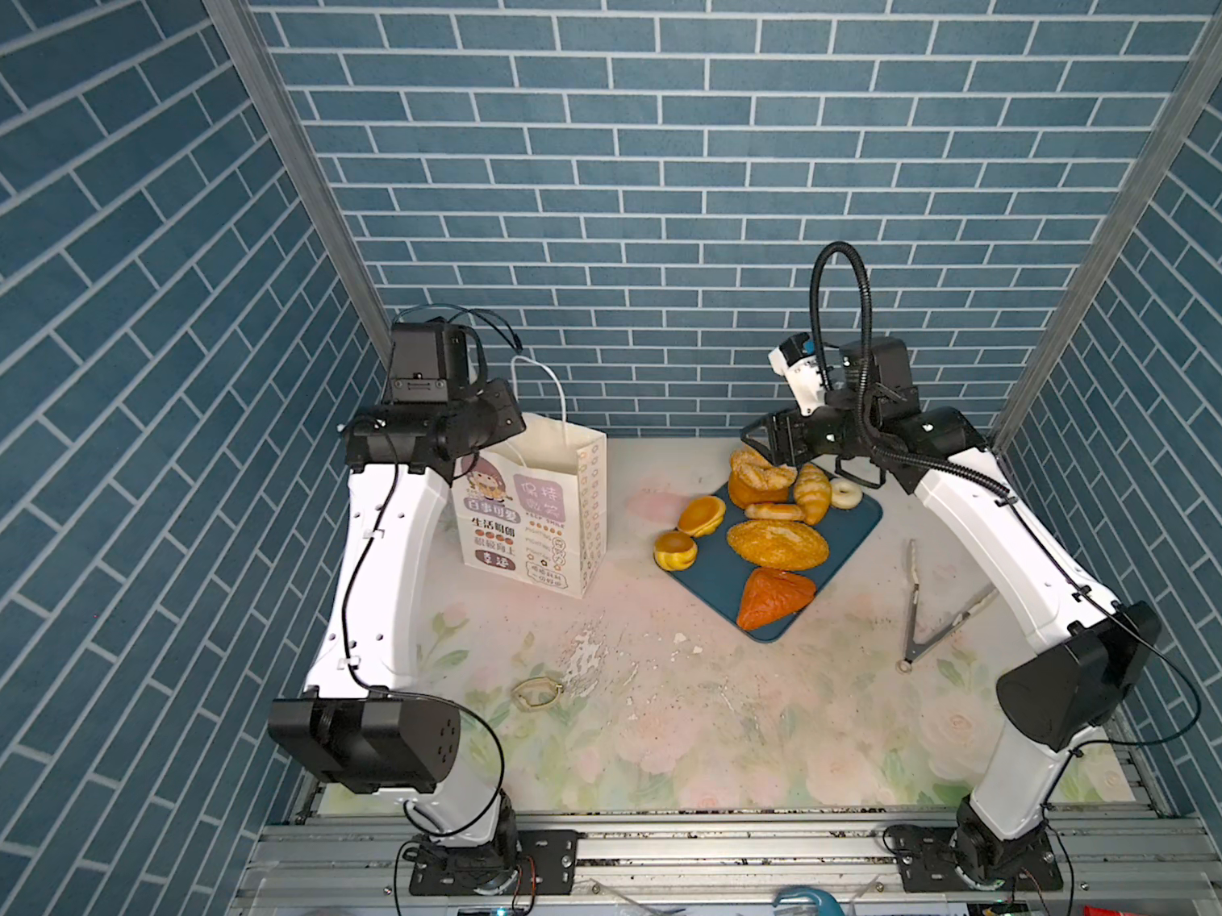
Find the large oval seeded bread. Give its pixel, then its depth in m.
(753, 543), 1.019 m
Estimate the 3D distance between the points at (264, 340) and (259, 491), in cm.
20.1
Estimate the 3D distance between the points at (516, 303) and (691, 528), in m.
0.503
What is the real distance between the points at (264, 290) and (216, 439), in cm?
22.4
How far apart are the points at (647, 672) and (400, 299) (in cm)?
76.9
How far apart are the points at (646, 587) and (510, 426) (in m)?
0.447
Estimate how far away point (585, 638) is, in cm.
96.0
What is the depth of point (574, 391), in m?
1.201
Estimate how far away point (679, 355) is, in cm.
112.6
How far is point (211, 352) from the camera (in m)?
0.698
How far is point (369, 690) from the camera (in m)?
0.420
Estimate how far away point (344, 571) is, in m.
0.450
